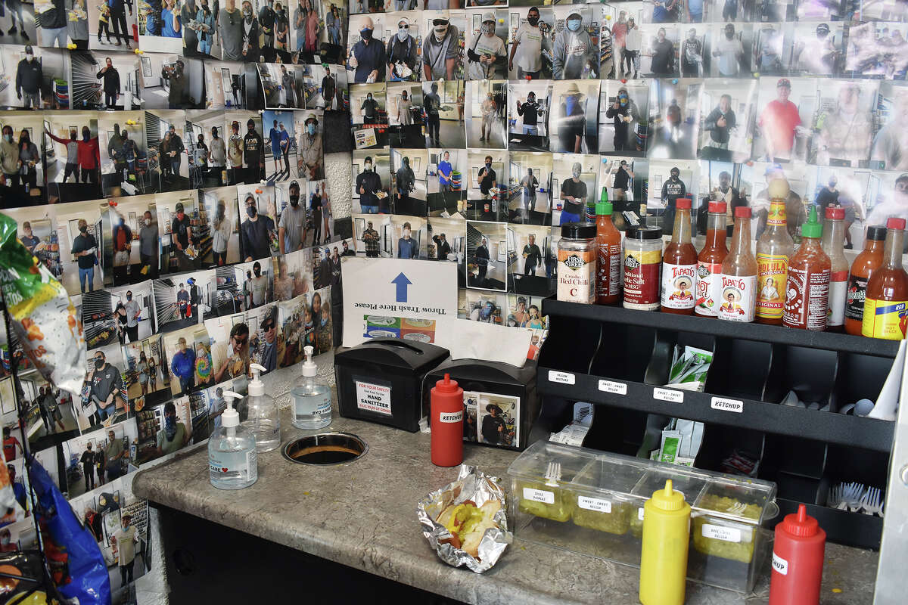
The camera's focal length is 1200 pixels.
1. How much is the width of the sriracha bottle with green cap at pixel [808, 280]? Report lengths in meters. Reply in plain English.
A grasp on the sriracha bottle with green cap at pixel [808, 280] requires a jaw opening of about 0.06 meters.
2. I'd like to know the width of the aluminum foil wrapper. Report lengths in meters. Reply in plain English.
The span of the aluminum foil wrapper from edge to edge is 0.13 meters.
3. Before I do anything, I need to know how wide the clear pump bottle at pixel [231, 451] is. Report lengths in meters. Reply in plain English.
For the clear pump bottle at pixel [231, 451], the width is 0.08 meters.
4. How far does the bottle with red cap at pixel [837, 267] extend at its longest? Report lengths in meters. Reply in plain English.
The longest visible dimension of the bottle with red cap at pixel [837, 267] is 0.19 meters.
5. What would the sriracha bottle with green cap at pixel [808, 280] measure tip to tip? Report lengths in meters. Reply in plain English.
The span of the sriracha bottle with green cap at pixel [808, 280] along its longest direction is 0.19 meters.
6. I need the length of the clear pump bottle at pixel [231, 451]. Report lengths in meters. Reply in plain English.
From one end to the other, the clear pump bottle at pixel [231, 451] is roughly 0.16 meters.
